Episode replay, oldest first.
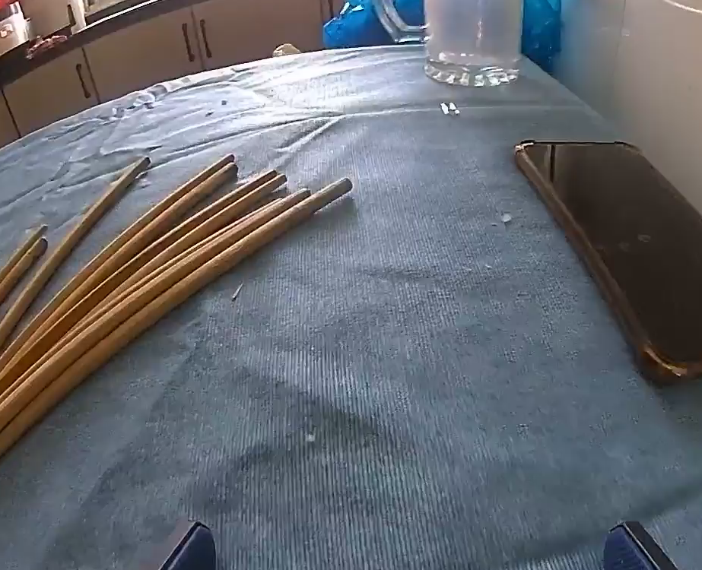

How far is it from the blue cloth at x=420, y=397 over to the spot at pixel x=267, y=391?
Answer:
Roughly 0.049m.
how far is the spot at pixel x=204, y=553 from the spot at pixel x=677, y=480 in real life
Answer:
Roughly 0.135m.
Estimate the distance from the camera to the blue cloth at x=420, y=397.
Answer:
Roughly 0.138m.
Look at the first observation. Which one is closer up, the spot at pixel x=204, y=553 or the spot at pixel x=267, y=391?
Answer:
The spot at pixel x=204, y=553.
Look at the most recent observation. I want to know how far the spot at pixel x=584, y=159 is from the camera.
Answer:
Roughly 0.226m.
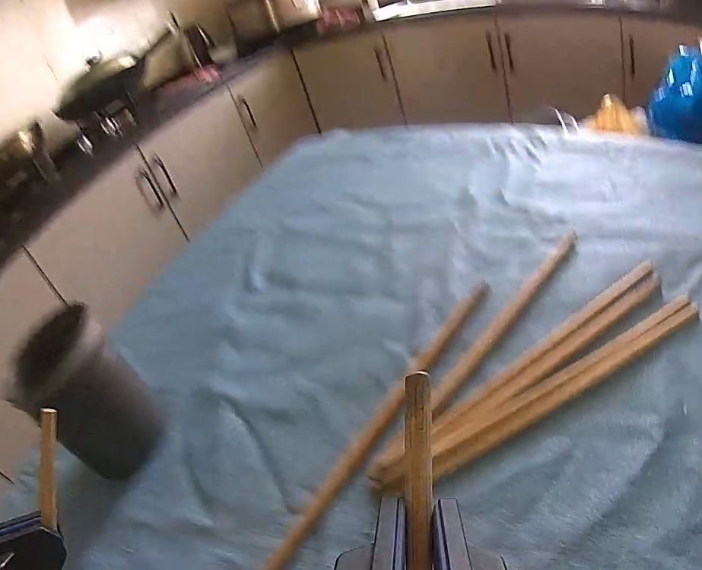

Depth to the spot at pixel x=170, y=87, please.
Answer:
Roughly 1.459m.
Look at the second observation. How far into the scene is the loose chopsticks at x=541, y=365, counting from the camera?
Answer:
Roughly 0.251m.
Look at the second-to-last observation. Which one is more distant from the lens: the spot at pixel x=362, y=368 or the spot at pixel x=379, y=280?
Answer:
The spot at pixel x=379, y=280.
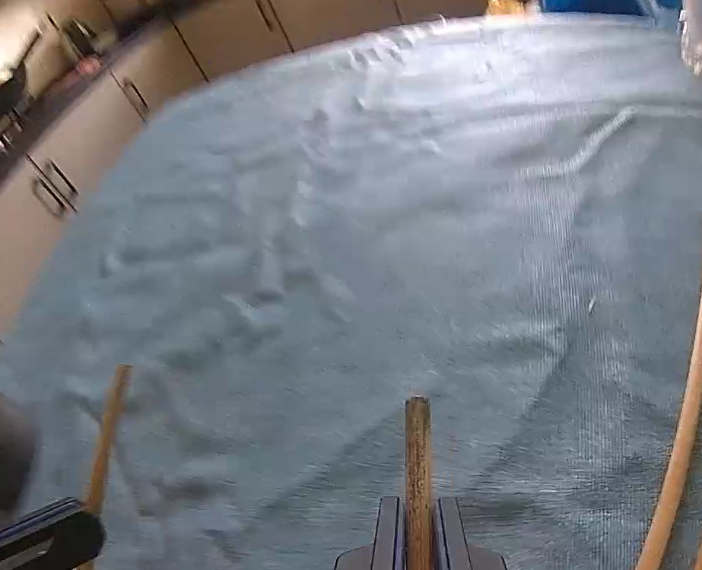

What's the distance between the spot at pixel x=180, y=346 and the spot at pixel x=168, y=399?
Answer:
Roughly 0.033m.
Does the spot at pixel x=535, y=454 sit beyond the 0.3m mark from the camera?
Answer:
No.
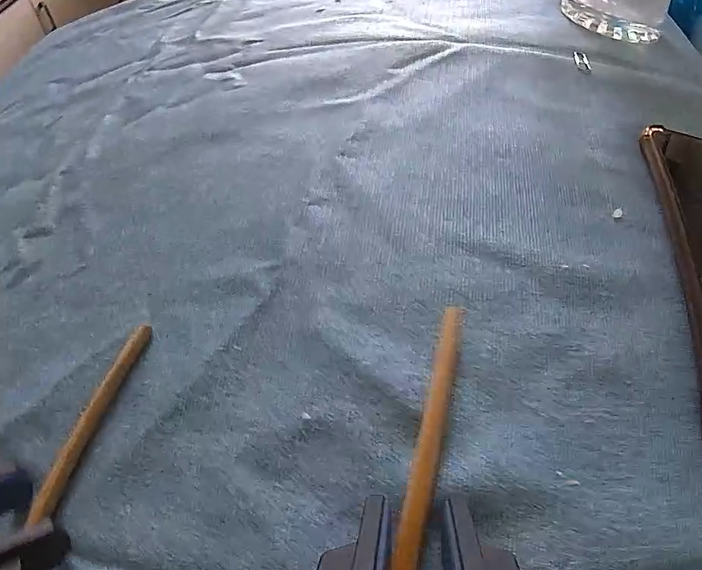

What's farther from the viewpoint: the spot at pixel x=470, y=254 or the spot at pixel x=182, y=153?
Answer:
The spot at pixel x=182, y=153.
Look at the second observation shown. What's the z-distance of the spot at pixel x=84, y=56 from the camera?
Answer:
Roughly 1.380m.
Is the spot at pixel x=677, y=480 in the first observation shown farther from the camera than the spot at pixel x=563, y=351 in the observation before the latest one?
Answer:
No.
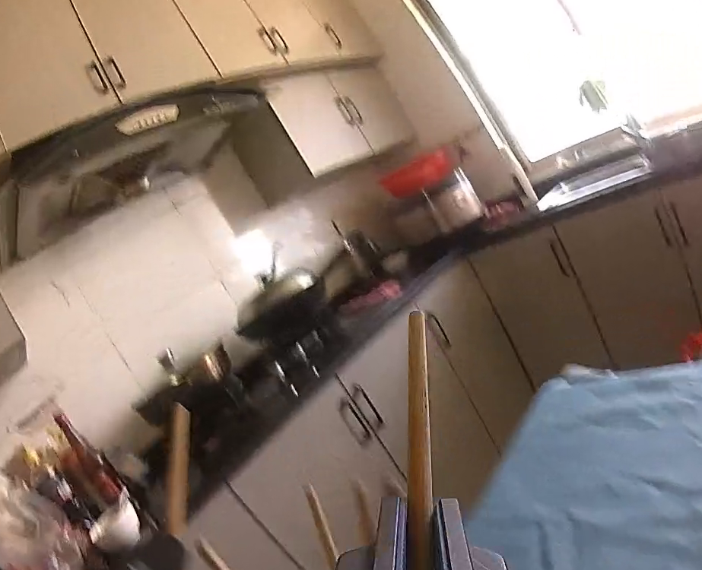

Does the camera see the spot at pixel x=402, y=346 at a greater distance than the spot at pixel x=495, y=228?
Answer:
No.
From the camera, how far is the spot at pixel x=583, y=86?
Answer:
Roughly 1.438m.
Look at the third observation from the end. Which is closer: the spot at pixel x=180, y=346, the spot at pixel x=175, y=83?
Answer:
The spot at pixel x=180, y=346.
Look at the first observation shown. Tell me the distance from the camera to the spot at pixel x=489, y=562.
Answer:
Roughly 0.098m.
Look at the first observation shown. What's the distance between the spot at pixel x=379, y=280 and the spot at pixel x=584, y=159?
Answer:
Roughly 0.140m.
